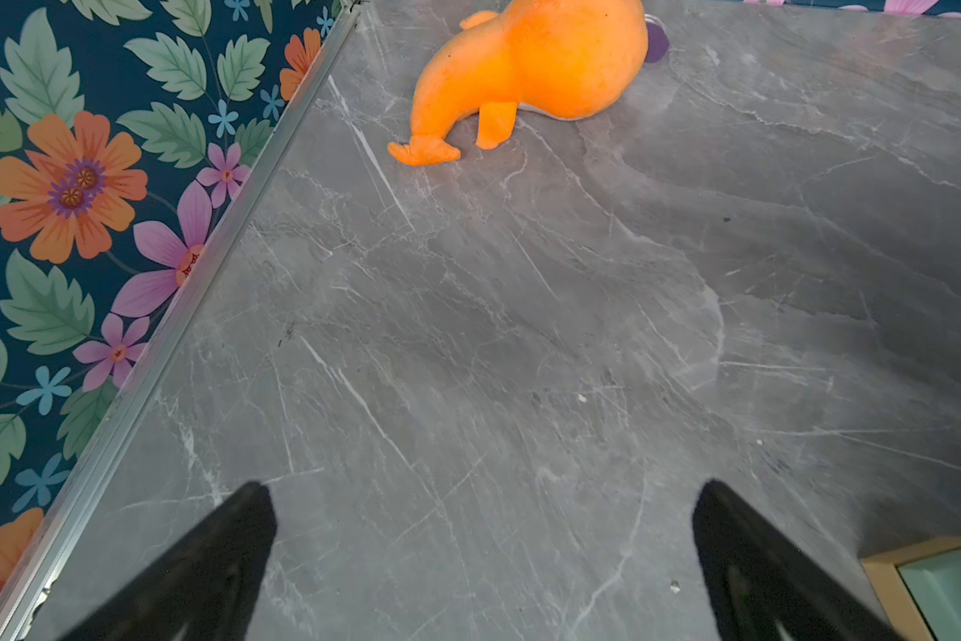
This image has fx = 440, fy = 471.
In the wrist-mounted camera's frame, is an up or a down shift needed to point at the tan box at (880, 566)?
Down
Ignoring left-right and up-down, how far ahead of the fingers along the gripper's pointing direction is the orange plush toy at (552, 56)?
Around 29.2 cm
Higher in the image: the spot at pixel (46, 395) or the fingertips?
The spot at pixel (46, 395)
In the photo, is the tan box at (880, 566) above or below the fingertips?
Below
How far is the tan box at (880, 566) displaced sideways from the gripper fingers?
20.3 cm to the right
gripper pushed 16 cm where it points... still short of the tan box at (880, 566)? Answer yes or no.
No
